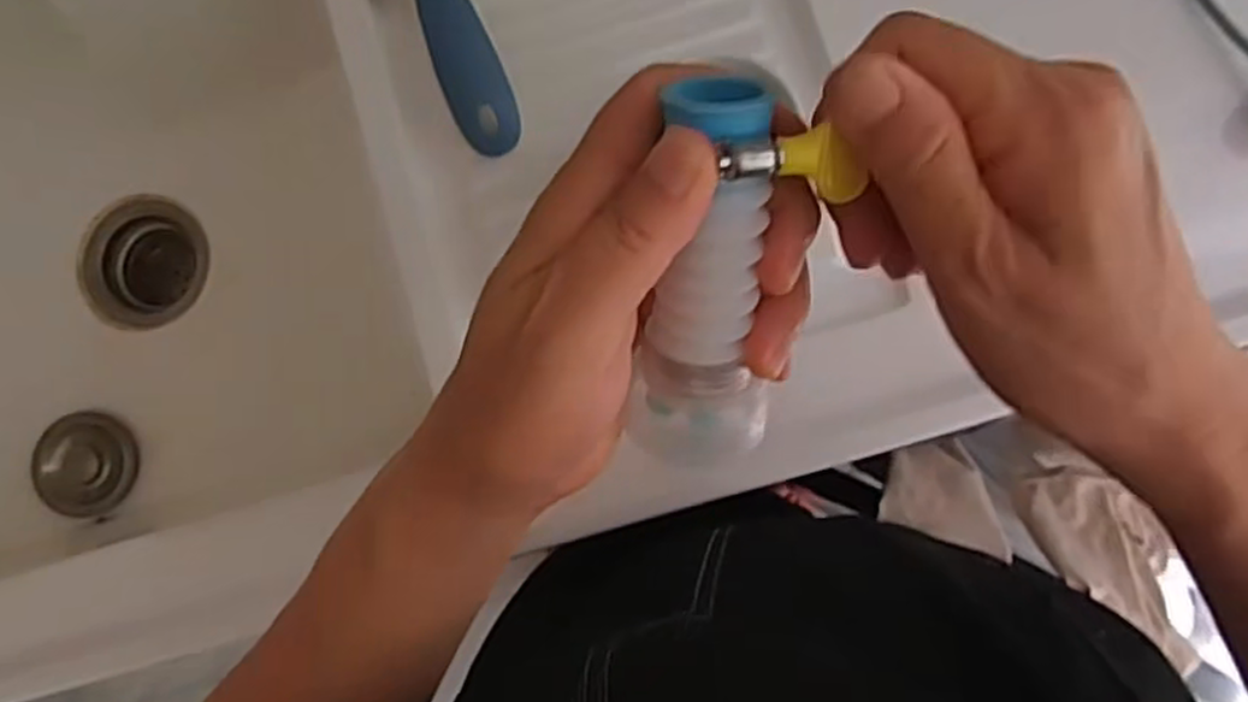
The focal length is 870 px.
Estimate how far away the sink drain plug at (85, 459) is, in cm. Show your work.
Edges: (88, 409), (88, 521)
True size ≈ 9.1 cm
Apparent size = 521 - 409 = 112 px
Depth = focal length * true size / apparent size = 870 * 9.1 / 112 = 70.7 cm
